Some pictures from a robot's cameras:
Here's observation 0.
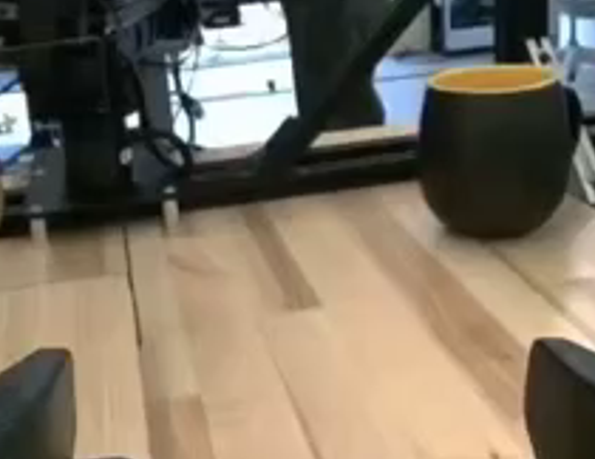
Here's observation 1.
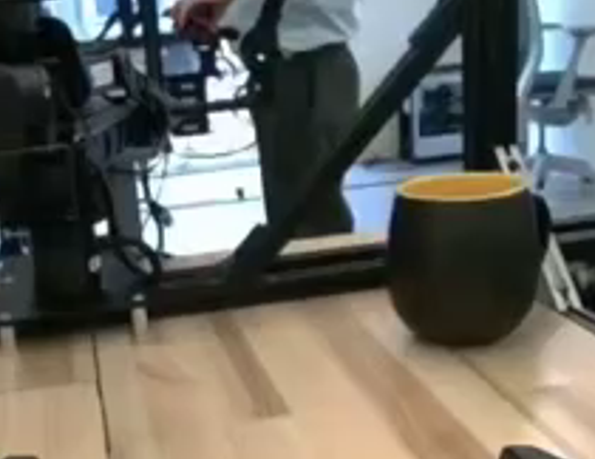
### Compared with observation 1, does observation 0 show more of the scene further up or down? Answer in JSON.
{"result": "down"}

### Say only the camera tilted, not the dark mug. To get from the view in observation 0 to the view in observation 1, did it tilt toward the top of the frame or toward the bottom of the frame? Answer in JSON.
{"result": "toward the top of the frame"}

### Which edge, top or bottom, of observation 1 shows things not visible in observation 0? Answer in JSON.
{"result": "top"}

